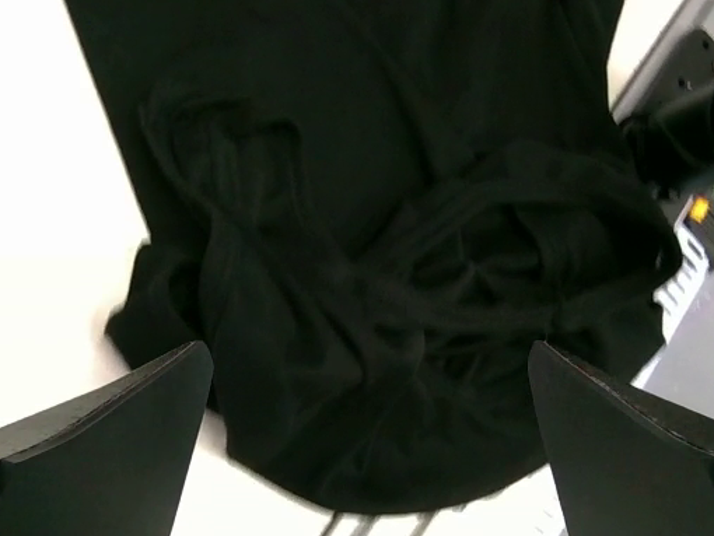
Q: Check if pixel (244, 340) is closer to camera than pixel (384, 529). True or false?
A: True
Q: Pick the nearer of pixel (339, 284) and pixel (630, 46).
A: pixel (339, 284)
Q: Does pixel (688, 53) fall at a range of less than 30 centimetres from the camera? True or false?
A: False
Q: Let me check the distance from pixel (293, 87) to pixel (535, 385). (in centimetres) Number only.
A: 22.5
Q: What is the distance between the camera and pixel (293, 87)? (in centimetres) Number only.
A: 30.7
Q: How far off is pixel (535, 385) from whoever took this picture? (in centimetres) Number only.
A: 14.3
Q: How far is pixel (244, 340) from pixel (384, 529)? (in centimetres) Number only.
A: 14.1
